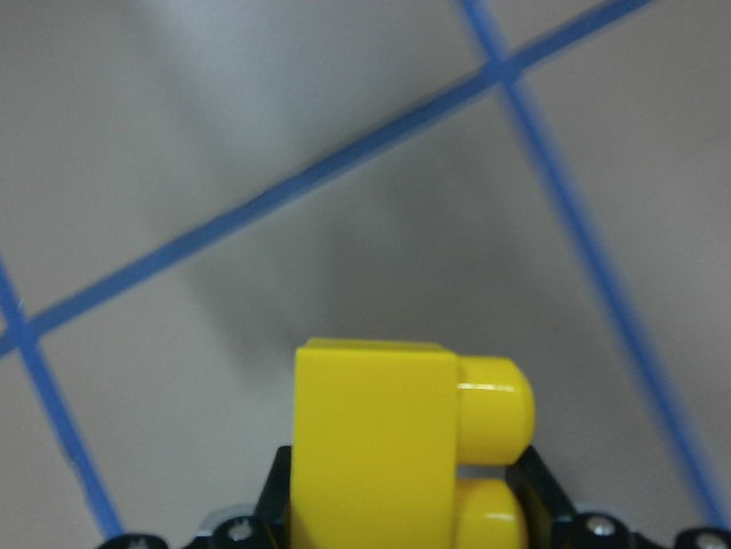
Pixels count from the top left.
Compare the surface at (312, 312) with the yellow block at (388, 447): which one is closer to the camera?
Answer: The yellow block at (388, 447)
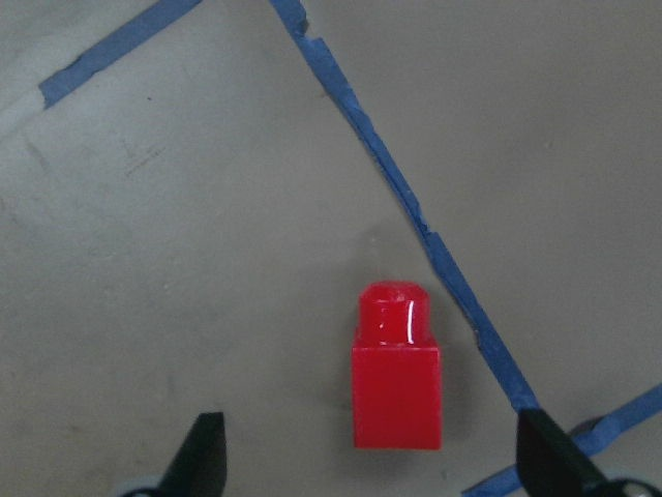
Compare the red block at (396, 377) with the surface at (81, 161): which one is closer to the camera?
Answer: The red block at (396, 377)
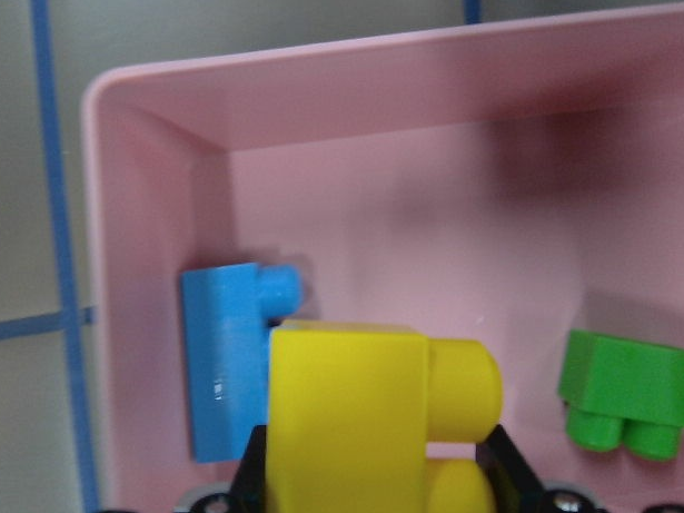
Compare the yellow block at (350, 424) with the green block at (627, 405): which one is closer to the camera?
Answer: The yellow block
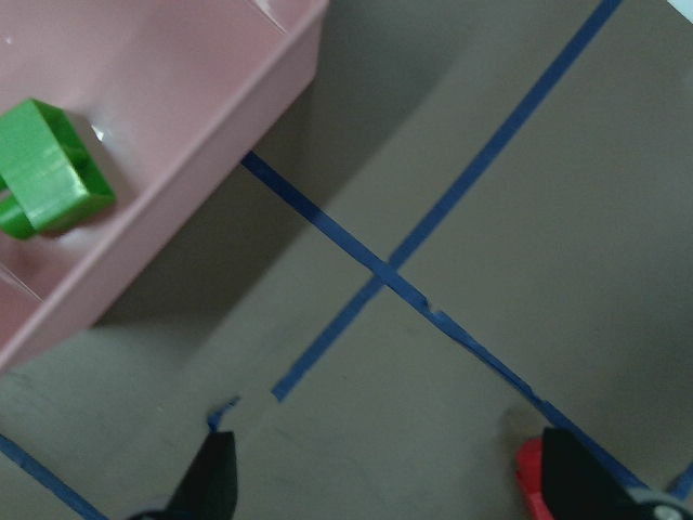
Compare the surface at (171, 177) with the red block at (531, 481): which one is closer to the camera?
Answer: The surface at (171, 177)
